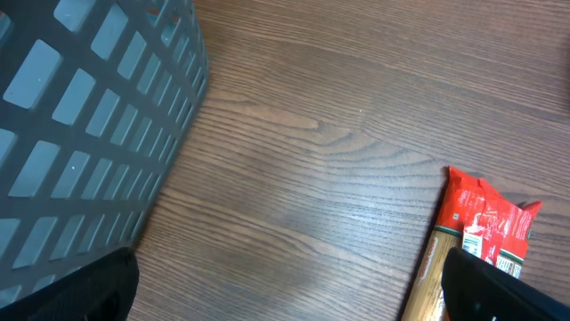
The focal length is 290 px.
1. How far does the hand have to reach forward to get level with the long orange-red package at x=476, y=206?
0.16 m.
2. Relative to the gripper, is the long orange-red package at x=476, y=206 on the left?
Nope.
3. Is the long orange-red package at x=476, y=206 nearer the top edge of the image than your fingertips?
Yep.
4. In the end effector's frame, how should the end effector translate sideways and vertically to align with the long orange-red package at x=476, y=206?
Right 0.18 m and down 0.09 m.
